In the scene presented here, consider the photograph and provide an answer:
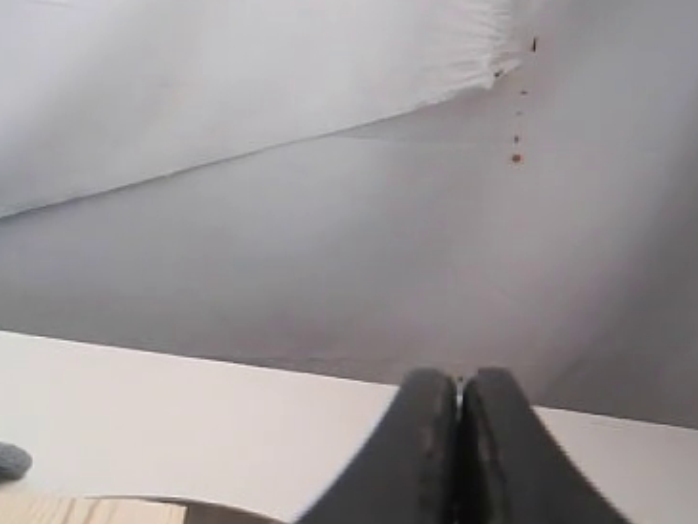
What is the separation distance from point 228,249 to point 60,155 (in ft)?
0.608

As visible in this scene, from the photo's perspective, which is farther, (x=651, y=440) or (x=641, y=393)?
(x=641, y=393)

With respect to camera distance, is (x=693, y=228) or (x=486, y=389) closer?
(x=486, y=389)

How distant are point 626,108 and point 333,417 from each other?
47.6cm

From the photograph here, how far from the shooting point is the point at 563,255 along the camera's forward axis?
96.5 centimetres

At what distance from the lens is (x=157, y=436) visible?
0.604 metres

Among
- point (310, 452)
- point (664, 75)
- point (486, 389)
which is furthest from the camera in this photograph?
point (664, 75)

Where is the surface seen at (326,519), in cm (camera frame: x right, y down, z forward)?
(-0.2, 2.2, 8.1)

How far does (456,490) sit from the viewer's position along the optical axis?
0.331 ft

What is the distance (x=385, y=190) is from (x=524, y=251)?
0.521 feet

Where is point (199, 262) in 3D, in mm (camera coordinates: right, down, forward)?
(-152, 0, 990)

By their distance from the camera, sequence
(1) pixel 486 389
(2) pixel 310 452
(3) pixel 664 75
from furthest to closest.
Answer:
(3) pixel 664 75 > (2) pixel 310 452 > (1) pixel 486 389

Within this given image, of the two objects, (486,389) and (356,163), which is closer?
(486,389)

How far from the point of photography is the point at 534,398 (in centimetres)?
100.5

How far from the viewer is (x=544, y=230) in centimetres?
96.0

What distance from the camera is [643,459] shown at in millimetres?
643

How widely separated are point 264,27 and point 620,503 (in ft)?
1.843

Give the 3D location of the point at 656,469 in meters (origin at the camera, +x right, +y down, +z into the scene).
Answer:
(0.210, 0.142, 0.634)

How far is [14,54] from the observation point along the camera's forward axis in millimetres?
935

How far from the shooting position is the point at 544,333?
0.986 metres

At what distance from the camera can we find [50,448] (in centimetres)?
57.9
